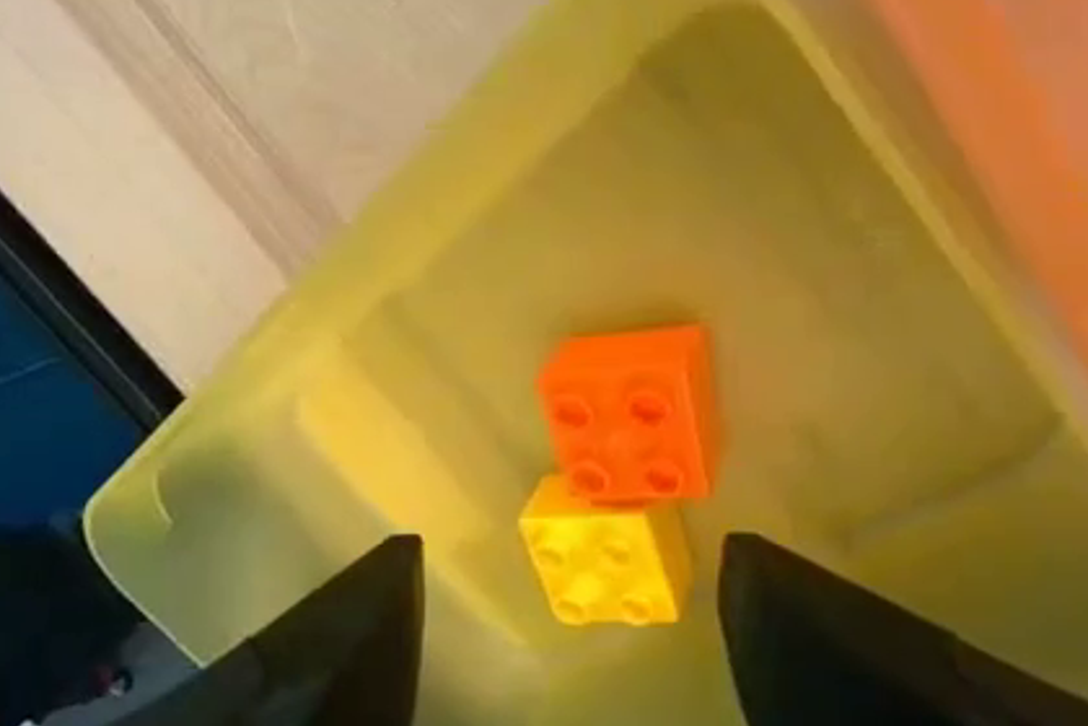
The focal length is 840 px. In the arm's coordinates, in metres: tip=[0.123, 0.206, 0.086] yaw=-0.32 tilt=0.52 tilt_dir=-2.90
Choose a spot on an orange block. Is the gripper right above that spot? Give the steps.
Orange block: pixel (625, 410)
Where the gripper would land: (750, 301)
Gap right in the picture ≈ -0.016 m
Gap up in the picture ≈ -0.016 m
Picture right, in the arm's axes = (cos(yaw), sin(yaw)) = (cos(-0.32), sin(-0.32)) = (0.949, -0.315)
Picture up, in the arm's axes = (-sin(yaw), cos(yaw)) = (0.315, 0.949)
Move = gap right × picture right + gap up × picture up = -0.016 × (0.949, -0.315) + (-0.016) × (0.315, 0.949) = (-0.020, -0.010) m
Target = tip + move = (0.123, 0.206) + (-0.020, -0.010) = (0.103, 0.196) m
Length of the move = √((-0.020)² + (-0.010)²) = 0.022 m
Lined up (within 0.02 m)? 0.022 ≥ 0.02, so no
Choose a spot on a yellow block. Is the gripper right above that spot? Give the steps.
Yellow block: pixel (604, 558)
Where the gripper would land: (750, 301)
Gap right in the picture ≈ -0.017 m
Gap up in the picture ≈ -0.057 m
Picture right, in the arm's axes = (cos(yaw), sin(yaw)) = (cos(-0.32), sin(-0.32)) = (0.949, -0.315)
Picture up, in the arm's axes = (-sin(yaw), cos(yaw)) = (0.315, 0.949)
Move = gap right × picture right + gap up × picture up = -0.017 × (0.949, -0.315) + (-0.057) × (0.315, 0.949) = (-0.034, -0.049) m
Target = tip + move = (0.123, 0.206) + (-0.034, -0.049) = (0.089, 0.157) m
Length of the move = √((-0.034)² + (-0.049)²) = 0.060 m
Lined up (within 0.02 m)? 0.060 ≥ 0.02, so no
